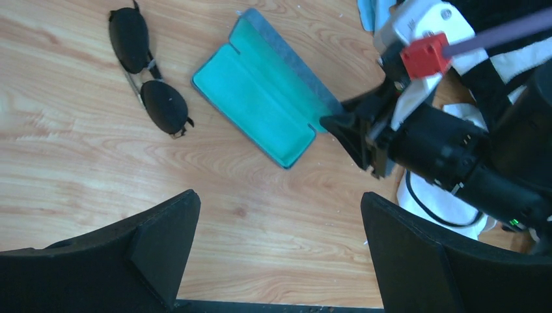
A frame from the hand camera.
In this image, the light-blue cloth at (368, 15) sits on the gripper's right.
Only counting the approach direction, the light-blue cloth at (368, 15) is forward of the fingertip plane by 34.0 centimeters.
